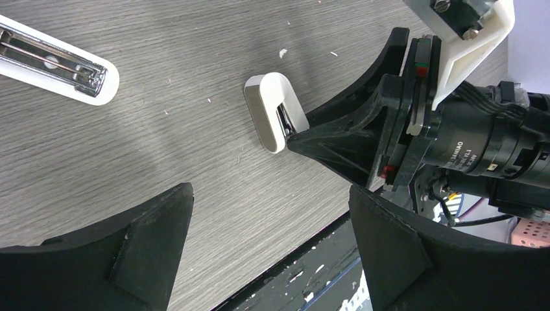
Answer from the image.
The depth of the stapler at x=55, y=63 is sixteen centimetres.
Straight-line distance, the stapler at x=55, y=63 to the point at x=345, y=269: thirty-four centimetres.
The point at x=3, y=189 is at a depth of sixteen centimetres.
A straight line from the point at x=3, y=189 to the point at x=392, y=118 would be twenty-three centimetres long.
The distance from the camera to the point at x=290, y=93 is twenty-three centimetres.
The distance between the camera and the point at x=59, y=76 comes out to sixteen centimetres.
The actual distance between the point at x=378, y=78 and the point at x=65, y=156 is close to twenty-one centimetres.
The point at x=290, y=93 and the point at x=59, y=76 are sixteen centimetres apart.
